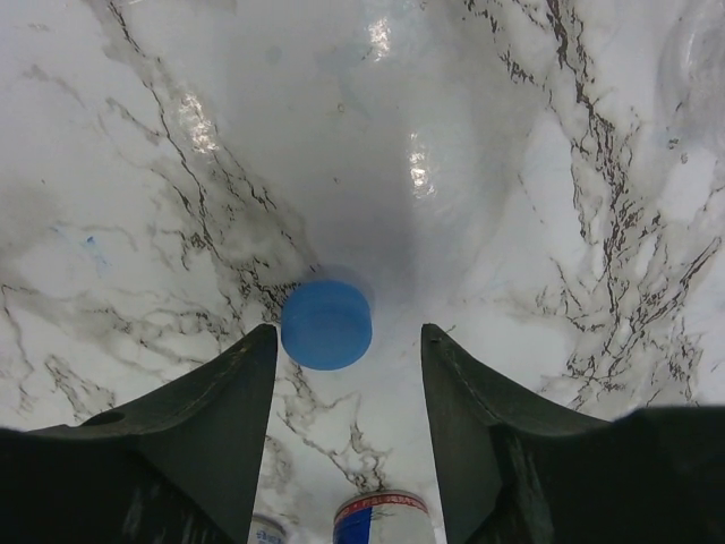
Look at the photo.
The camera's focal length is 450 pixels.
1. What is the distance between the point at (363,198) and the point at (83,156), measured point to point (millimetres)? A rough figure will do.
82 millimetres
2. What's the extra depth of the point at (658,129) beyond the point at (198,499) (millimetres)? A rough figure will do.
59 millimetres
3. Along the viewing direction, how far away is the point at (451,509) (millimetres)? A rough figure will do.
97 millimetres
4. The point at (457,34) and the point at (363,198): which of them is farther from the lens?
the point at (363,198)
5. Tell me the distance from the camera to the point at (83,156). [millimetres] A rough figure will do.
125 millimetres
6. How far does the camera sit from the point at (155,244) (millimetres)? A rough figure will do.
142 millimetres
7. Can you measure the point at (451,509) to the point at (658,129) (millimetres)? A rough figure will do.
128 millimetres
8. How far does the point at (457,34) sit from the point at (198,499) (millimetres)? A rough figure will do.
124 millimetres
